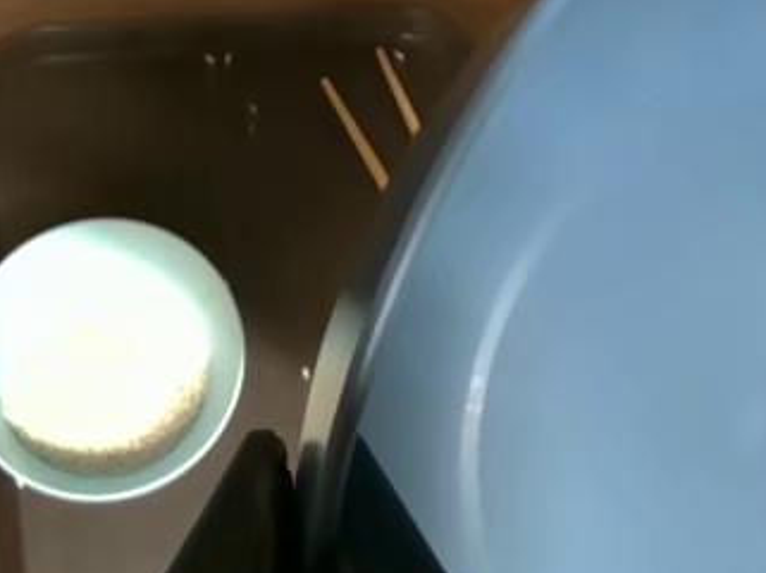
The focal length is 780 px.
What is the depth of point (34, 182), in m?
0.398
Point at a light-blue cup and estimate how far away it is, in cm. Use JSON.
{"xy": [141, 244], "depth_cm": 35.3}
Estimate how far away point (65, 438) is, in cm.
34.6
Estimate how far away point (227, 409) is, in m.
0.340
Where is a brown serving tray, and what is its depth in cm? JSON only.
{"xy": [151, 120], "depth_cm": 42.3}
